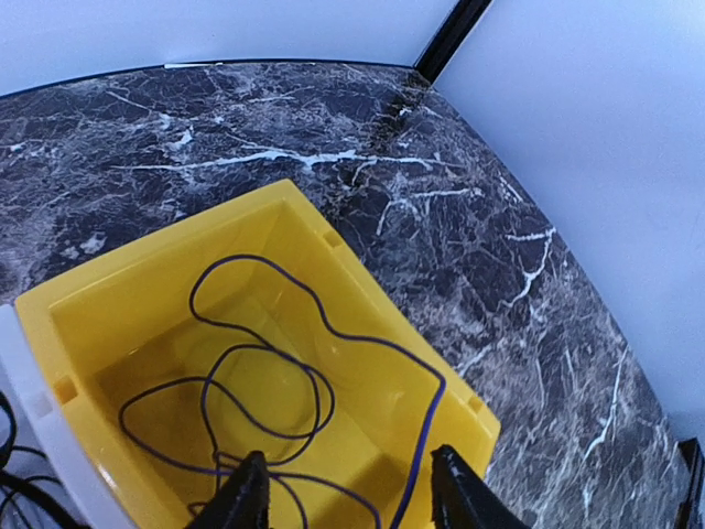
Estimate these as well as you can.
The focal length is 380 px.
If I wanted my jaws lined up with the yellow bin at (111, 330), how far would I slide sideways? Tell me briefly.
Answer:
Around 9.5 cm left.
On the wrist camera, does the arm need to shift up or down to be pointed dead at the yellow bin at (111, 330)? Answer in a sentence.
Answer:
I'd say up.
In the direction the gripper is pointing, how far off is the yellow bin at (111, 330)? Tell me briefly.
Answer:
4.6 cm in the pointing direction.
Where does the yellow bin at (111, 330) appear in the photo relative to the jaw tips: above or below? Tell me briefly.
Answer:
In the photo, the yellow bin at (111, 330) is above the jaw tips.
